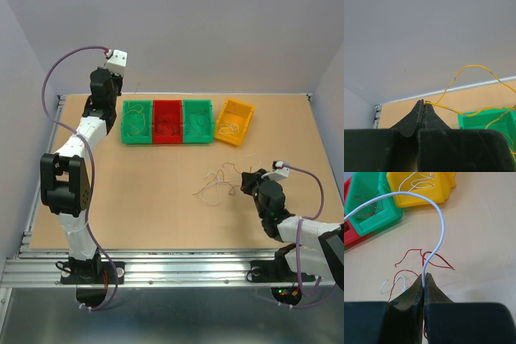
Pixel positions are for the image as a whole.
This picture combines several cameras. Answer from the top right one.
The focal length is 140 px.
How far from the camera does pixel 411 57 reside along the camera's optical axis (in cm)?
35.2

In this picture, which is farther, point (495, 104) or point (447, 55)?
point (495, 104)

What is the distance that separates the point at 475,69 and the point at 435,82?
0.125 meters

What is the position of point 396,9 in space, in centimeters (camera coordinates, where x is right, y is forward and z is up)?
(-6.1, 25.3, 13.8)

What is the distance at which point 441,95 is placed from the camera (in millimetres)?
463

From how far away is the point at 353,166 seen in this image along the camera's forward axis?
0.028m

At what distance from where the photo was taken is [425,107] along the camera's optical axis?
11.9cm

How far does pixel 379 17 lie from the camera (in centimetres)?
26.5

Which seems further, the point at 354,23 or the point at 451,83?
the point at 451,83

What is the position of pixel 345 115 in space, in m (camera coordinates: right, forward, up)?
(-0.262, 0.429, -0.093)

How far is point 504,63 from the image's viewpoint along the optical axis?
1.225 ft

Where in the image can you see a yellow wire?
(473, 65)

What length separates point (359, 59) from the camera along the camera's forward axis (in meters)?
0.355

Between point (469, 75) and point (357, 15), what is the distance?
311 mm

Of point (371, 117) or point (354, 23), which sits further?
point (371, 117)

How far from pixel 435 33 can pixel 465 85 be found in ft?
0.707

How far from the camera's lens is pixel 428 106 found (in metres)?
0.122

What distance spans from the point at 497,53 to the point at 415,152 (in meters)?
0.348
